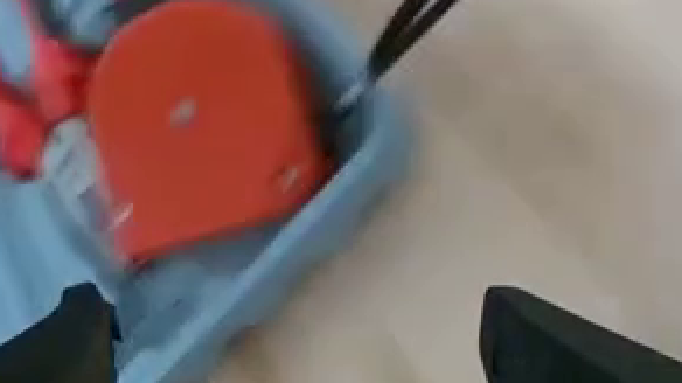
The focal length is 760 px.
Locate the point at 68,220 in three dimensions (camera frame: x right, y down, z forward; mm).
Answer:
(-79, 8, 213)

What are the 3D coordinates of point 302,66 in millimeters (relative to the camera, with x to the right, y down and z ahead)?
(-10, -29, 180)

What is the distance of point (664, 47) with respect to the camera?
0.526 feet

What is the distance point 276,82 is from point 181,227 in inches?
1.65

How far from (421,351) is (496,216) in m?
0.034

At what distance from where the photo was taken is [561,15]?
172 mm

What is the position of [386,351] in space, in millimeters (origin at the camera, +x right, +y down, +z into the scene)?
(10, 37, 177)

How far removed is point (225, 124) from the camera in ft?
0.584

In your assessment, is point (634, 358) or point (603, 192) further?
point (603, 192)

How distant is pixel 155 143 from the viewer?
0.605 feet

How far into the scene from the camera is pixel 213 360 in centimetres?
19.2

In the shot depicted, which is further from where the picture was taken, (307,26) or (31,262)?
(31,262)

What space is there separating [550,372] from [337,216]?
0.087 metres

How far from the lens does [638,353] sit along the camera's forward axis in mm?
88

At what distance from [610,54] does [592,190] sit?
29 millimetres

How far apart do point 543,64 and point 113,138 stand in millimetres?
103

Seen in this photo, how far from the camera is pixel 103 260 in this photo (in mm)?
203

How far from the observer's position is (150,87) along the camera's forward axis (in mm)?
185

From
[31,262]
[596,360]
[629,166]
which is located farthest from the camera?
[31,262]

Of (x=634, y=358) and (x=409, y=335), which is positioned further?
(x=409, y=335)

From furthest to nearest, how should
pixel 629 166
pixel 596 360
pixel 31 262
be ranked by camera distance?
pixel 31 262 → pixel 629 166 → pixel 596 360

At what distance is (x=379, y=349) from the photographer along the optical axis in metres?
0.179

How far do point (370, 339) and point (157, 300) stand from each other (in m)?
0.057
